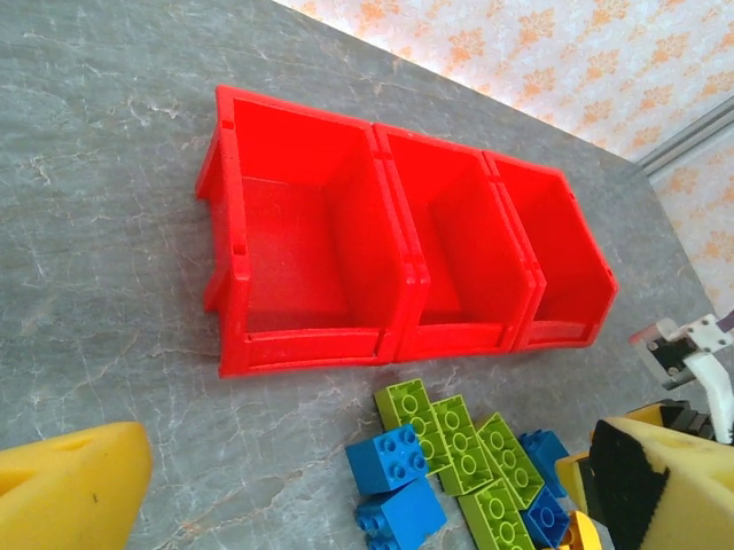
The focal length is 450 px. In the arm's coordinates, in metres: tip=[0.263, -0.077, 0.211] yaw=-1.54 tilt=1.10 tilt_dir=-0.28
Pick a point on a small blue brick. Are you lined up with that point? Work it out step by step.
Small blue brick: pixel (385, 461)
Where the gripper would land, going straight down: (178, 513)
Gap right in the picture ≈ 0.109 m
Gap up in the picture ≈ 0.031 m
Picture right, in the arm's axes = (cos(yaw), sin(yaw)) = (cos(-1.54), sin(-1.54)) = (0.031, -1.000)
Picture up, in the arm's axes = (-sin(yaw), cos(yaw)) = (1.000, 0.031)
Move = gap right × picture right + gap up × picture up = 0.109 × (0.031, -1.000) + 0.031 × (1.000, 0.031) = (0.034, -0.108) m
Goal = tip + move = (0.263, -0.077) + (0.034, -0.108) = (0.297, -0.185) m
Distance to move = √(0.034² + (-0.108)²) = 0.113 m
Lined up (within 0.02 m)? 0.113 ≥ 0.02, so no
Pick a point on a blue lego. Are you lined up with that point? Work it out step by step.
Blue lego: pixel (544, 447)
Where the gripper would land, going straight down: (178, 513)
Gap right in the picture ≈ 0.265 m
Gap up in the picture ≈ 0.056 m
Picture right, in the arm's axes = (cos(yaw), sin(yaw)) = (cos(-1.54), sin(-1.54)) = (0.031, -1.000)
Picture up, in the arm's axes = (-sin(yaw), cos(yaw)) = (1.000, 0.031)
Move = gap right × picture right + gap up × picture up = 0.265 × (0.031, -1.000) + 0.056 × (1.000, 0.031) = (0.064, -0.263) m
Goal = tip + move = (0.263, -0.077) + (0.064, -0.263) = (0.327, -0.340) m
Distance to move = √(0.064² + (-0.263)²) = 0.271 m
Lined up (within 0.02 m)? 0.271 ≥ 0.02, so no
